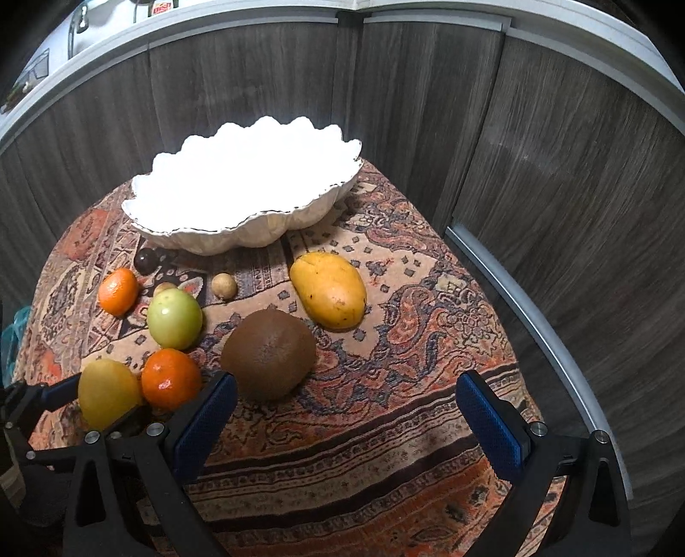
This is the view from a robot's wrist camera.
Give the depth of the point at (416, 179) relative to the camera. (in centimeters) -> The distance between the lens and the point at (416, 179) is 42.7 centimeters.
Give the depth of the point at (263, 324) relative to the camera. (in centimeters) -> The distance between the lens and the point at (263, 324) is 15.4 centimeters.
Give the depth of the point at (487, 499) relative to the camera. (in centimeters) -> The distance between the lens and the point at (487, 499) is 11.6 centimeters.
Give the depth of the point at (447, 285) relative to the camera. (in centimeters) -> The distance between the lens and the point at (447, 285) is 23.7 centimeters.
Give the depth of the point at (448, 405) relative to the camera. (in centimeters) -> The distance between the lens and the point at (448, 405) is 16.9 centimeters.
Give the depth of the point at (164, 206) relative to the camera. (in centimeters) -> The distance between the lens and the point at (164, 206) is 26.3 centimeters.
